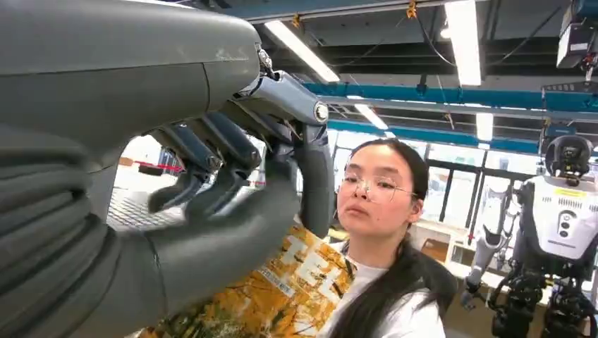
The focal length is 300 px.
Pixel (x=483, y=294) is at a depth of 1.8 meters.
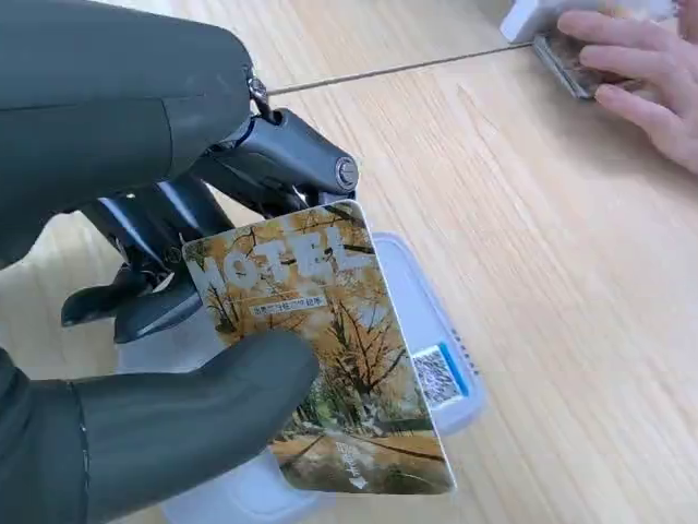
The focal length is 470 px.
Pixel (x=605, y=52) is at a depth of 0.3 meters.
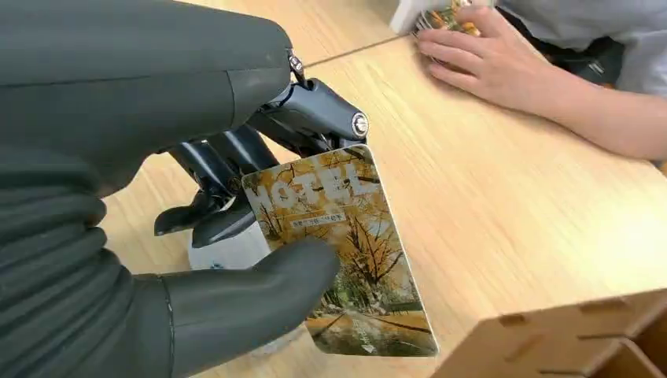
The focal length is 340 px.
Pixel (x=632, y=134) is at a depth of 0.4 meters.
